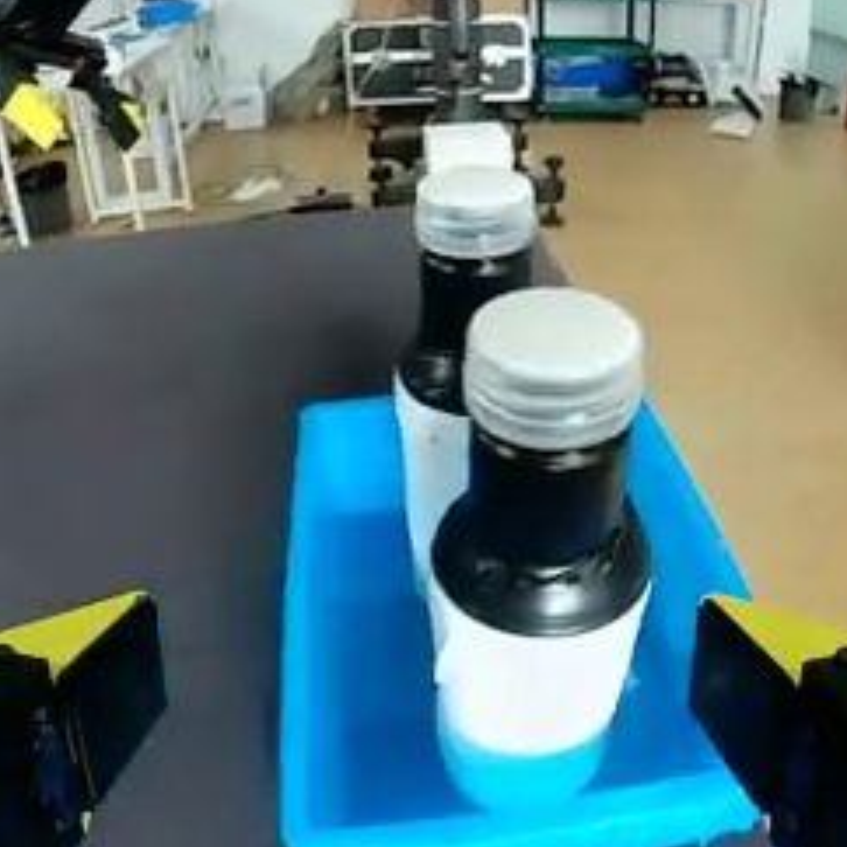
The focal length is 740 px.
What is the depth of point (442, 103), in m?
2.596
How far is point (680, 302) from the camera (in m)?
2.184
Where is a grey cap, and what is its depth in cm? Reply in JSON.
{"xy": [474, 211], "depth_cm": 23.6}
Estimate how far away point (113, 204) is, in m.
2.863
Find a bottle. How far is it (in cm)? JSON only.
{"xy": [544, 572], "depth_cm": 16.4}
